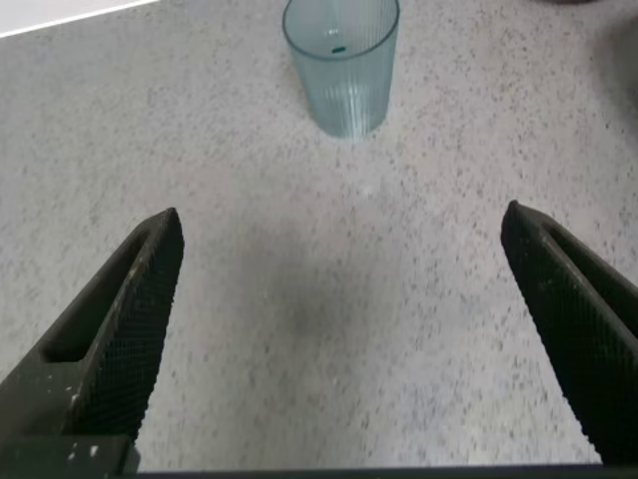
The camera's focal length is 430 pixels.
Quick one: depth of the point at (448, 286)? I'd say 13.2 inches.
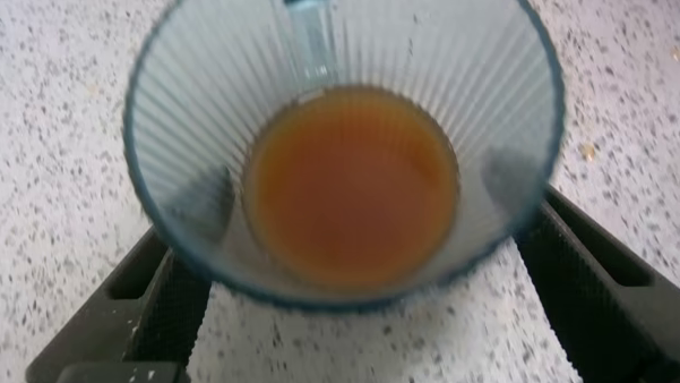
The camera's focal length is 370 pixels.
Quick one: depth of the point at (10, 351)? I'd say 6.4 inches.
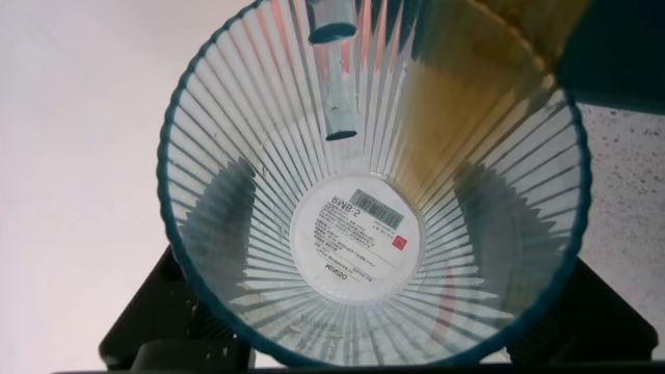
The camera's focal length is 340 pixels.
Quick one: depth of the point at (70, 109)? I'd say 13.4 inches.
